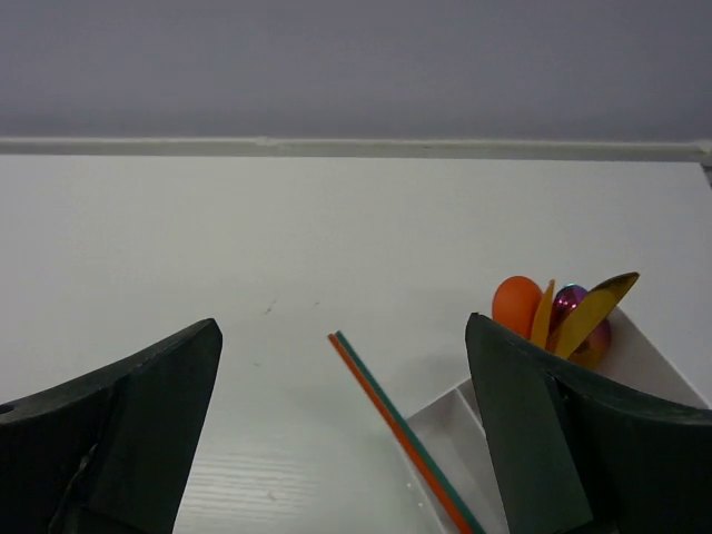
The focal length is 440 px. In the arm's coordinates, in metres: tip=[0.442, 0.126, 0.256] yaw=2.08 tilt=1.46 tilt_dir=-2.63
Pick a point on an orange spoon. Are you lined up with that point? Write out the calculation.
Orange spoon: at (514, 304)
Where the gripper would land if it went straight down: (370, 456)
Gap right in the picture: about 0.087 m
Gap up in the picture: about 0.051 m
Picture right, in the arm's axes = (cos(yaw), sin(yaw)) = (cos(2.08), sin(2.08)) = (-0.487, 0.873)
Picture up, in the arm's axes = (-sin(yaw), cos(yaw)) = (-0.873, -0.487)
Move = gap right * picture right + gap up * picture up = 0.087 * (-0.487, 0.873) + 0.051 * (-0.873, -0.487) = (-0.087, 0.051) m
New position = tip + move = (0.442, 0.126) + (-0.087, 0.051) = (0.355, 0.177) m
Distance to move = sqrt((-0.087)^2 + 0.051^2) = 0.101 m
Lined up (within 0.02 m)? 0.101 >= 0.02, so no
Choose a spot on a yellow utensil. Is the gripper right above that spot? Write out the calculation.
Yellow utensil: at (590, 313)
Where the gripper would land if it went straight down: (370, 456)
Gap right in the picture: about 0.122 m
Gap up in the picture: about 0.040 m
Picture right, in the arm's axes = (cos(yaw), sin(yaw)) = (cos(2.08), sin(2.08)) = (-0.487, 0.873)
Picture up, in the arm's axes = (-sin(yaw), cos(yaw)) = (-0.873, -0.487)
Move = gap right * picture right + gap up * picture up = 0.122 * (-0.487, 0.873) + 0.040 * (-0.873, -0.487) = (-0.094, 0.087) m
New position = tip + move = (0.442, 0.126) + (-0.094, 0.087) = (0.348, 0.213) m
Distance to move = sqrt((-0.094)^2 + 0.087^2) = 0.128 m
Lined up (within 0.02 m)? 0.128 >= 0.02, so no
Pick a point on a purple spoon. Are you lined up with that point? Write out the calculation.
Purple spoon: at (570, 298)
Where the gripper would land if it went straight down: (370, 456)
Gap right in the picture: about 0.121 m
Gap up in the picture: about 0.056 m
Picture right, in the arm's axes = (cos(yaw), sin(yaw)) = (cos(2.08), sin(2.08)) = (-0.487, 0.873)
Picture up, in the arm's axes = (-sin(yaw), cos(yaw)) = (-0.873, -0.487)
Move = gap right * picture right + gap up * picture up = 0.121 * (-0.487, 0.873) + 0.056 * (-0.873, -0.487) = (-0.108, 0.078) m
New position = tip + move = (0.442, 0.126) + (-0.108, 0.078) = (0.334, 0.204) m
Distance to move = sqrt((-0.108)^2 + 0.078^2) = 0.133 m
Lined up (within 0.02 m)? 0.133 >= 0.02, so no
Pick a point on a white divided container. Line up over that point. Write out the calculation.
White divided container: at (445, 446)
Where the gripper would land if it went straight down: (370, 456)
Gap right in the picture: about 0.058 m
Gap up in the picture: about 0.006 m
Picture right, in the arm's axes = (cos(yaw), sin(yaw)) = (cos(2.08), sin(2.08)) = (-0.487, 0.873)
Picture up, in the arm's axes = (-sin(yaw), cos(yaw)) = (-0.873, -0.487)
Move = gap right * picture right + gap up * picture up = 0.058 * (-0.487, 0.873) + 0.006 * (-0.873, -0.487) = (-0.033, 0.048) m
New position = tip + move = (0.442, 0.126) + (-0.033, 0.048) = (0.409, 0.174) m
Distance to move = sqrt((-0.033)^2 + 0.048^2) = 0.058 m
Lined up to begin with (within 0.02 m)? 0.058 >= 0.02, so no
